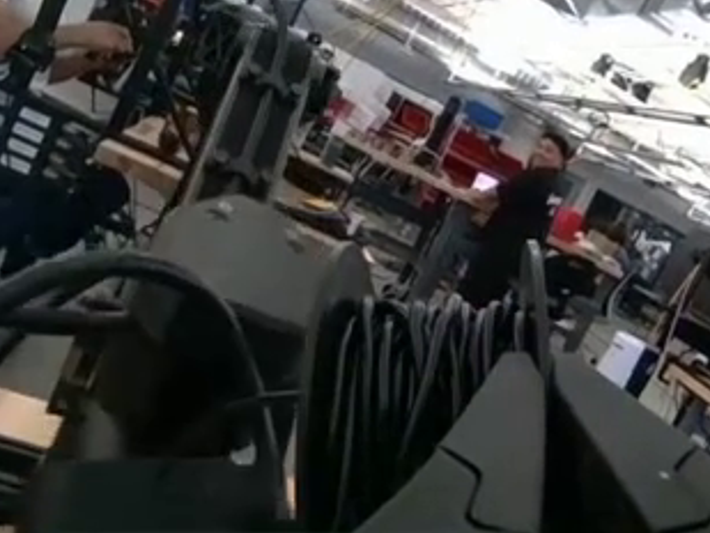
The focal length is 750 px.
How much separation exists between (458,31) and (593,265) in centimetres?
221.7

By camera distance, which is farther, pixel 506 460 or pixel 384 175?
pixel 384 175

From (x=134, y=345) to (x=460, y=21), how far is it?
18.327 ft

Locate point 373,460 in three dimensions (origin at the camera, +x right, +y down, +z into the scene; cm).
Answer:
(0.3, 2.8, 10.9)

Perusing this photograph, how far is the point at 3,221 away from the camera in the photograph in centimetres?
244.2

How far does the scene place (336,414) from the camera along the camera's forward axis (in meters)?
0.11

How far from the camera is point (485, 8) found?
5400 millimetres

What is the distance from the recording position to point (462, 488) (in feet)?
0.21

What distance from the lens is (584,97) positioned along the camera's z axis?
5.38 meters

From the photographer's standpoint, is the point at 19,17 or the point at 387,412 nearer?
the point at 387,412

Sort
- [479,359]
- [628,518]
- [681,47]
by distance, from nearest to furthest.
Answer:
1. [628,518]
2. [479,359]
3. [681,47]

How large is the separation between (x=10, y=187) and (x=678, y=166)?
4.34 metres

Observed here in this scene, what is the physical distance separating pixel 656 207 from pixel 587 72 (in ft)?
3.96

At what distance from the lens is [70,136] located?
2268 millimetres

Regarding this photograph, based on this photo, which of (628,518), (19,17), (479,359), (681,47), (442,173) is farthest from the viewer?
(681,47)

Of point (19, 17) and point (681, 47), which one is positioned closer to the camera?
point (19, 17)

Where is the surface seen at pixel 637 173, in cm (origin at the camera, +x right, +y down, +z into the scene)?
(203.4, -67.2, 509.1)

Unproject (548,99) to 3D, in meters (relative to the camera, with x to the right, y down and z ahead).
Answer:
(1.461, -1.259, 5.436)

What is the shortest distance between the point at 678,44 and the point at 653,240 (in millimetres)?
1508

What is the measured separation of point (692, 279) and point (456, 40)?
8.586 ft

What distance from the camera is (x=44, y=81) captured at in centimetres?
219.6

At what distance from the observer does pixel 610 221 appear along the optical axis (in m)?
4.97

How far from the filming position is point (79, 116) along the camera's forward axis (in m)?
2.20
